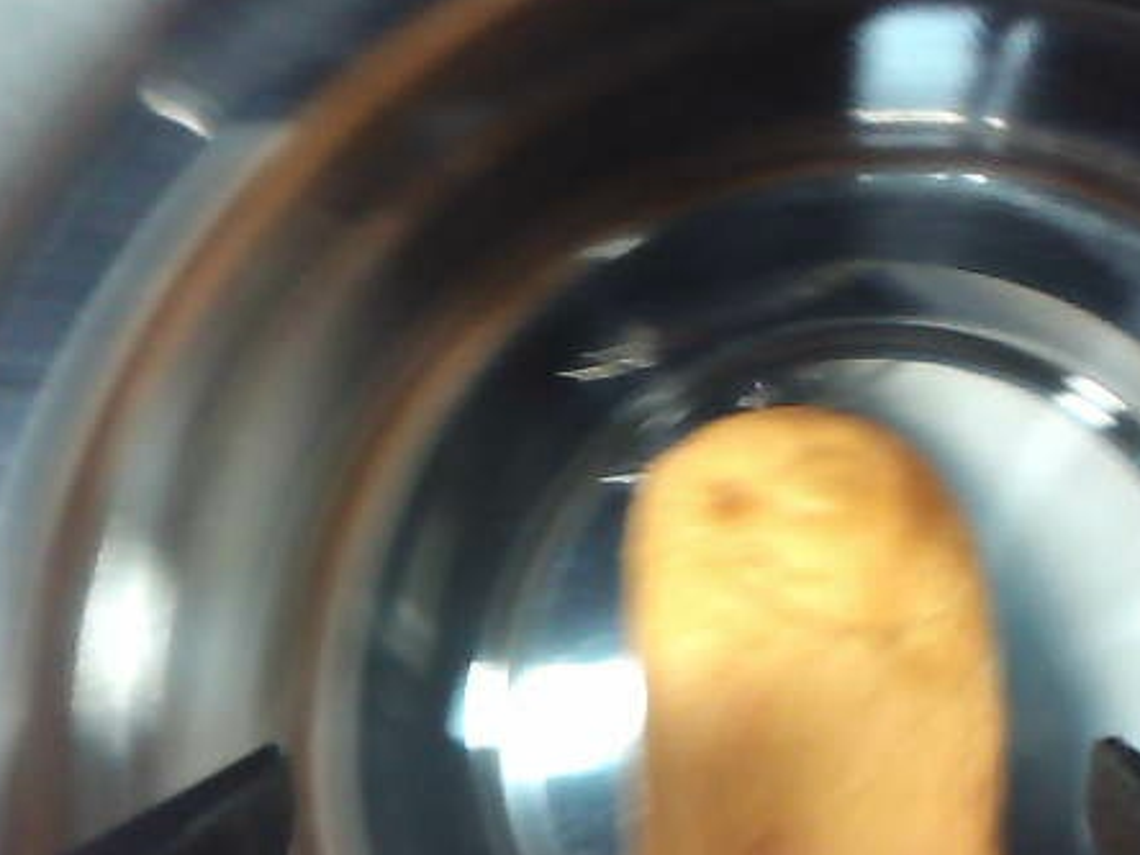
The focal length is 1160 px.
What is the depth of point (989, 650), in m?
0.150
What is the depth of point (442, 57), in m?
0.148
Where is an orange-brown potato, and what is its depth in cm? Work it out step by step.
Location: (810, 735)
Edges: (637, 755), (1007, 746)
Size in the image = √((1007 − 637)² + (755 − 746)²) = 370 px
True size ≈ 4.7 cm
Depth = focal length × true size ÷ size in the image = 1160 × 4.7 ÷ 370 = 14.7 cm
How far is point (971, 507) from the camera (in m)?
0.210
